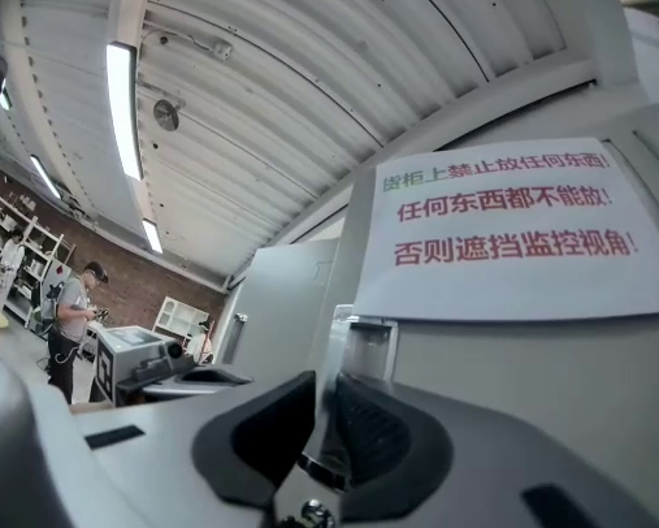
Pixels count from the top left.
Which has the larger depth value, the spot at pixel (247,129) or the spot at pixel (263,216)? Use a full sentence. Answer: Between the spot at pixel (247,129) and the spot at pixel (263,216), the more distant from the lens is the spot at pixel (263,216).
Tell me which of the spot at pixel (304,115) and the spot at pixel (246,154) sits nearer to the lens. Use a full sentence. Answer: Between the spot at pixel (304,115) and the spot at pixel (246,154), the lens is nearest to the spot at pixel (304,115).
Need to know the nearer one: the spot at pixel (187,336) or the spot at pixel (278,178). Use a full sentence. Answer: Between the spot at pixel (187,336) and the spot at pixel (278,178), the one closer to the camera is the spot at pixel (278,178).
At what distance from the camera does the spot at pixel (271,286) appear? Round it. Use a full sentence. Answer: Looking through the camera, the spot at pixel (271,286) is about 0.3 meters away.
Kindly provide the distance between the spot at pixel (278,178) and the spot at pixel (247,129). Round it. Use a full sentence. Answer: The distance from the spot at pixel (278,178) to the spot at pixel (247,129) is 0.5 meters.
